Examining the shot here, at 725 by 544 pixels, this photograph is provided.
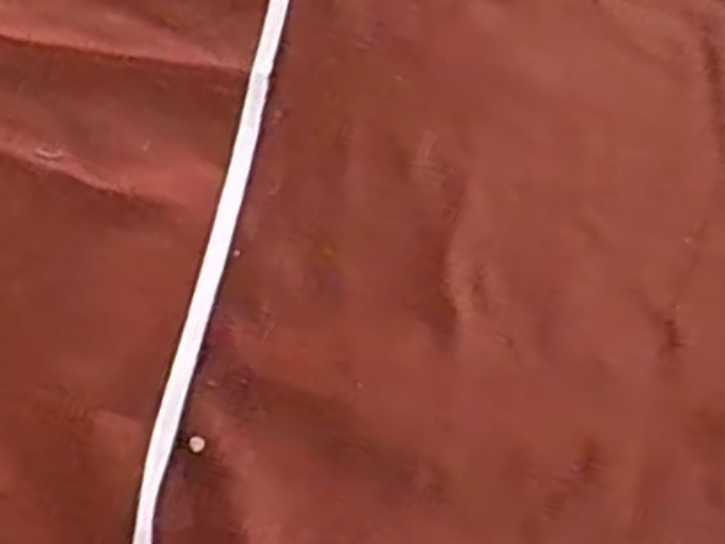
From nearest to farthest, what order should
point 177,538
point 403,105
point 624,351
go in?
1. point 177,538
2. point 624,351
3. point 403,105

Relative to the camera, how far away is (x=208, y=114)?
466 mm

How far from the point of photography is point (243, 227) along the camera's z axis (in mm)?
441

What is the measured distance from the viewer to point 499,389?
0.413 metres

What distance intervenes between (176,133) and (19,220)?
8.1cm

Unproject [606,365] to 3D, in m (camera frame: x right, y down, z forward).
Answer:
(0.104, 0.041, 0.416)

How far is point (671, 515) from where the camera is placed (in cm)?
38.5

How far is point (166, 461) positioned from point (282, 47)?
0.692 ft

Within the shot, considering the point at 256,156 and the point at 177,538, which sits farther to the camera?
the point at 256,156

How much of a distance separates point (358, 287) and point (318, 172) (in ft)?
0.194

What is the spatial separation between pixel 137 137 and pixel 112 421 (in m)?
0.141

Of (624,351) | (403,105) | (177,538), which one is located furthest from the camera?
(403,105)

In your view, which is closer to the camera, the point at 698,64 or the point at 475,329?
the point at 475,329

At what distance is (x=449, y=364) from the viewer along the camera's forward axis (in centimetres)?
41.9

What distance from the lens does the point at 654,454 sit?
1.305ft

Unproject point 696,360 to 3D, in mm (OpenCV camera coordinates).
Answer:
(142, 38, 416)

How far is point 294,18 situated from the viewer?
0.491 metres

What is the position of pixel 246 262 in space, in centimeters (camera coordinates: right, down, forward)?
(-5.1, -0.3, 43.3)

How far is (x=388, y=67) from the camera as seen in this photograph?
18.91 inches

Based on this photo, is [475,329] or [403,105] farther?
[403,105]

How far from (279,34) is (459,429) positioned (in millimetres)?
214

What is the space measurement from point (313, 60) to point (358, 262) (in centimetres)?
10.8

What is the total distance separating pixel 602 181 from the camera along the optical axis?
18.00 inches
